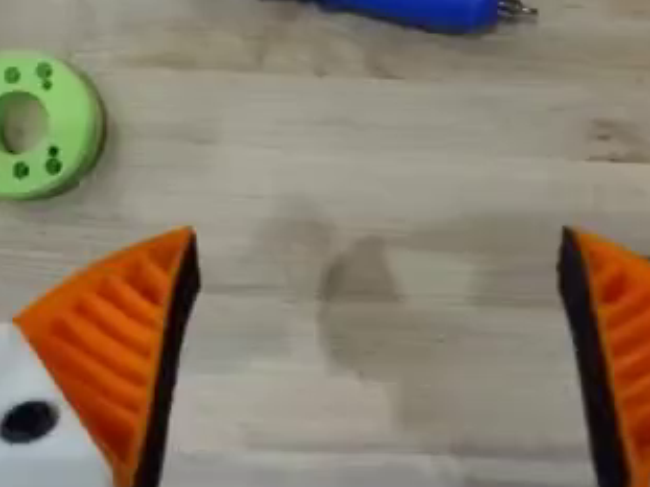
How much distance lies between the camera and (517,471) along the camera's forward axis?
45.7 cm

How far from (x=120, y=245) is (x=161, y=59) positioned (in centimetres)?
11.8

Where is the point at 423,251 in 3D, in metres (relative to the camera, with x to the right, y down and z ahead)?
(0.060, 0.005, 0.465)

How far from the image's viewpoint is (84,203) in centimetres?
47.9

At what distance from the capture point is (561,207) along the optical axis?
46.1 cm

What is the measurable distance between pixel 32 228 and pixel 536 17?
337 mm

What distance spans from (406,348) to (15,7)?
0.322m

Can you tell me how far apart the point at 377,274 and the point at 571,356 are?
5.02 inches

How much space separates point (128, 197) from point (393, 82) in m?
0.178

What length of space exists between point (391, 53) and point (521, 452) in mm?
256

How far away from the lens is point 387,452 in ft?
1.517

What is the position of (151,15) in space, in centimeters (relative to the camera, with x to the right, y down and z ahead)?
(-10.8, -14.3, 48.0)

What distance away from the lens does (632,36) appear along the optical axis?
0.461m

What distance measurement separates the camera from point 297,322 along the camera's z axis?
0.468 m

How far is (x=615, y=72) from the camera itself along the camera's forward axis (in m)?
0.461

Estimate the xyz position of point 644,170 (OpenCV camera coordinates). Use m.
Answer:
(0.197, -0.045, 0.458)

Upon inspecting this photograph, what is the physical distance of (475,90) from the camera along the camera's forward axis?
46.6 centimetres

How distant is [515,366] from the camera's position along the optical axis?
0.459 m
